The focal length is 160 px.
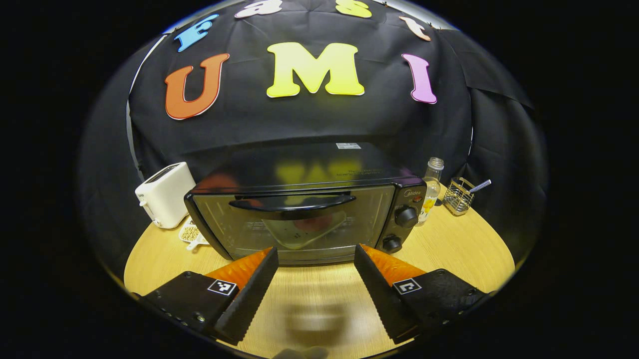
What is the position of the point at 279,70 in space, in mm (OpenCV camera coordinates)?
(-128, -431, 394)

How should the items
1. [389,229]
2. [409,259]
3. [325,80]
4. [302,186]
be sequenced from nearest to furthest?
[302,186] → [389,229] → [409,259] → [325,80]

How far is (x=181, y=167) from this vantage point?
0.357 m

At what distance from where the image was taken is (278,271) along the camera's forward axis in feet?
0.783

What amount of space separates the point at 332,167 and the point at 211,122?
481mm

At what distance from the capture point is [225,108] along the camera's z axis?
41.3 cm

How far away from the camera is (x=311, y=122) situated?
0.482 meters

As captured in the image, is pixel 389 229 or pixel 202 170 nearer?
pixel 389 229

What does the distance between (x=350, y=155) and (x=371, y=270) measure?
201 mm

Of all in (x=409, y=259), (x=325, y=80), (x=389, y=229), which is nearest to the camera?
(x=389, y=229)

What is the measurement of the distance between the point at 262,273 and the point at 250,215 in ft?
0.232

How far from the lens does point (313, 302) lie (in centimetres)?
18.2

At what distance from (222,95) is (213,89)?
2.15 inches

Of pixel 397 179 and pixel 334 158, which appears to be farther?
pixel 334 158

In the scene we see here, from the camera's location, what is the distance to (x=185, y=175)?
37.9 centimetres

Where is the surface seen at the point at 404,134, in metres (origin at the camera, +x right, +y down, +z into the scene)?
(0.336, -0.217, 0.528)

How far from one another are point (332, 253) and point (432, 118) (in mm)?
698

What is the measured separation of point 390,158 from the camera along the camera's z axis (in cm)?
23.8

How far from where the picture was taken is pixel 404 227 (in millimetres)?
184

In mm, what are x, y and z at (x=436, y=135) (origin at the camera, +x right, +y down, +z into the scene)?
(527, -240, 536)

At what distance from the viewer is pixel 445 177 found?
63.6cm

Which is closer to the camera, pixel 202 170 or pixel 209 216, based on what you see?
pixel 209 216

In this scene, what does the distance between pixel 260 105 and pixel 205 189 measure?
1.321 ft
